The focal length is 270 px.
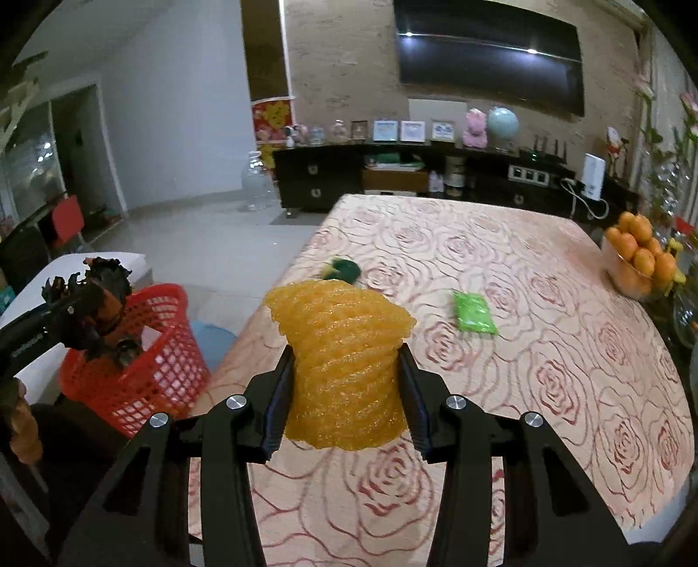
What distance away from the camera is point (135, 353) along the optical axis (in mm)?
287

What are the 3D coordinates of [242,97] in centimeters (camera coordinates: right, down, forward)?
(-79.1, -144.8, 156.9)

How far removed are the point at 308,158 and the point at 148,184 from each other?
2.293 meters

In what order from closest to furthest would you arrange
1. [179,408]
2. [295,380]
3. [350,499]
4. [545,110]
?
[295,380] → [350,499] → [179,408] → [545,110]

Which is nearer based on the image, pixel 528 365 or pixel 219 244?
pixel 528 365

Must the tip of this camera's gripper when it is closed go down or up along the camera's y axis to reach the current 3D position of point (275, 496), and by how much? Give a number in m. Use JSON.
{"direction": "down", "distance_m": 0.128}

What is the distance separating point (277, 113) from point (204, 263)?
1185mm

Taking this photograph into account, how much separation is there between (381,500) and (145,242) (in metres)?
2.356

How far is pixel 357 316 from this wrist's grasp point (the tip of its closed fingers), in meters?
0.031

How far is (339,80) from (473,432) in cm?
193.5

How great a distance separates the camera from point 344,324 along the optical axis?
10.7 cm

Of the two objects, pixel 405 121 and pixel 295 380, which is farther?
pixel 405 121

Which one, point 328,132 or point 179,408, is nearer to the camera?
point 179,408

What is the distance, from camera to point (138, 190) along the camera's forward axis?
2.371 m

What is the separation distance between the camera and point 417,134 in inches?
47.18

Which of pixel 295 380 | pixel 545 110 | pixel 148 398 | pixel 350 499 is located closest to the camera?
pixel 295 380

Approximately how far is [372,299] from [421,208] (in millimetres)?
527

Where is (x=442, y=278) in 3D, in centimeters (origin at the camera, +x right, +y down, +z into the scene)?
(13.7, -1.2, 36.9)

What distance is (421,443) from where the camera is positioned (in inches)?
2.68

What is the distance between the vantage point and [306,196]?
149.3 centimetres

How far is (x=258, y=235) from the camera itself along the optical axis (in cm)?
149.6

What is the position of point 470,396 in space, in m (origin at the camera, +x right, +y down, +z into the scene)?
(0.117, 0.103, 0.220)

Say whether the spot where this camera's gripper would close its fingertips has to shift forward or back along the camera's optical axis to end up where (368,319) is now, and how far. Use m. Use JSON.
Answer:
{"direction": "back", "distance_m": 0.019}

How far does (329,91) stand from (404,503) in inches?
77.57

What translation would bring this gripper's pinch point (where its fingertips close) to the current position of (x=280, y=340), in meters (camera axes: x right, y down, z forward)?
(-0.076, 0.024, 0.170)

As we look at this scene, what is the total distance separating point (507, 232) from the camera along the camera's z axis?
1.564ft

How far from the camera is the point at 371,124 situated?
4.116ft
